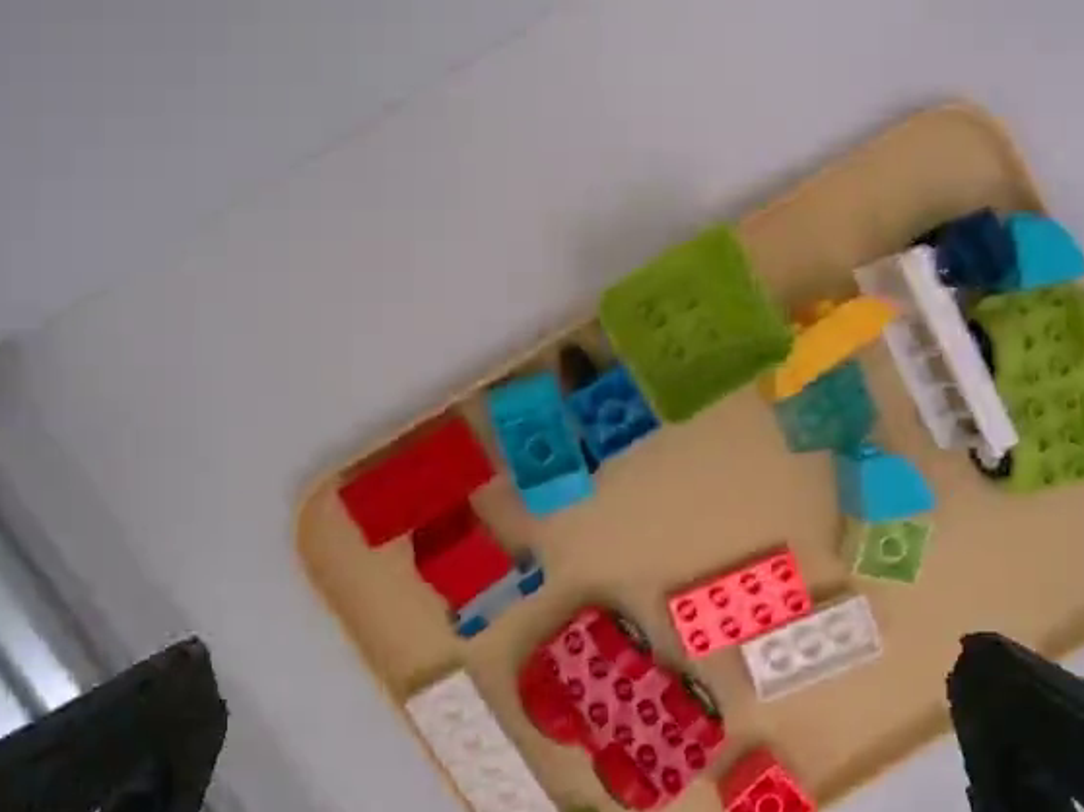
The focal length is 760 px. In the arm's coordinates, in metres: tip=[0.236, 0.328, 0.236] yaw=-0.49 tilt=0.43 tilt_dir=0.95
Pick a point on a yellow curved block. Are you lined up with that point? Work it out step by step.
Yellow curved block: at (844, 329)
Going straight down, the gripper lands at: (557, 464)
Gap right in the image ≈ 0.126 m
Gap up in the image ≈ 0.059 m
Image right, in the arm's axes = (cos(yaw), sin(yaw)) = (cos(-0.49), sin(-0.49)) = (0.882, -0.471)
Image up, in the arm's axes = (-sin(yaw), cos(yaw)) = (0.471, 0.882)
Move = gap right × image right + gap up × image up = 0.126 × (0.882, -0.471) + 0.059 × (0.471, 0.882) = (0.139, -0.007) m
Target = tip + move = (0.236, 0.328) + (0.139, -0.007) = (0.375, 0.321) m
Length of the move = √(0.139² + (-0.007)²) = 0.139 m
Lined up (within 0.02 m)? 0.139 ≥ 0.02, so no
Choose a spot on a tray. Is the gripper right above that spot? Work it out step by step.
Tray: at (1050, 570)
Going straight down, the gripper lands at: (557, 464)
Gap right in the image ≈ 0.249 m
Gap up in the image ≈ -0.060 m
Image right, in the arm's axes = (cos(yaw), sin(yaw)) = (cos(-0.49), sin(-0.49)) = (0.882, -0.471)
Image up, in the arm's axes = (-sin(yaw), cos(yaw)) = (0.471, 0.882)
Move = gap right × image right + gap up × image up = 0.249 × (0.882, -0.471) + (-0.060) × (0.471, 0.882) = (0.191, -0.170) m
Target = tip + move = (0.236, 0.328) + (0.191, -0.170) = (0.427, 0.158) m
Length of the move = √(0.191² + (-0.170)²) = 0.256 m
Lined up (within 0.02 m)? 0.256 ≥ 0.02, so no
